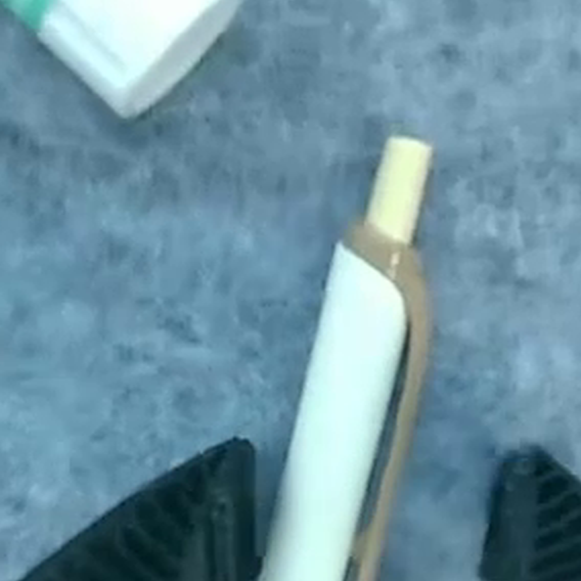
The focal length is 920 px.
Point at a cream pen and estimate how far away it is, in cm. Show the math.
Location: (330, 420)
Endpoints: (288, 456), (395, 481)
Span in the image = √((395 - 288)² + (481 - 456)²) = 110 px
Real span ≈ 1.5 cm
Depth = focal length × real span / span in the image = 920 × 1.5 / 110 = 12.5 cm
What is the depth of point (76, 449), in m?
0.13
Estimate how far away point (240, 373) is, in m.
0.12
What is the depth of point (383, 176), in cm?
11.0
